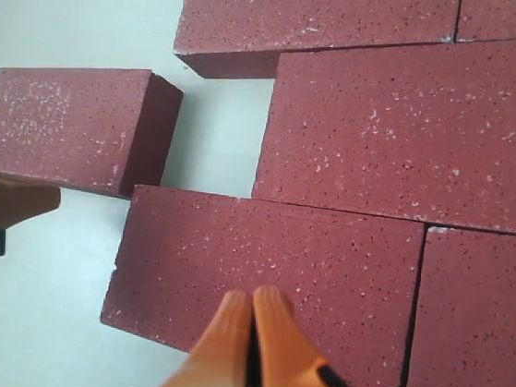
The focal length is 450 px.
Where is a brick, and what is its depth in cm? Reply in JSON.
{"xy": [89, 129], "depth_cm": 44.3}
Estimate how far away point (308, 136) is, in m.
0.334
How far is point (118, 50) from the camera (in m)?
0.517
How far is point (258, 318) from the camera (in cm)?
9.8
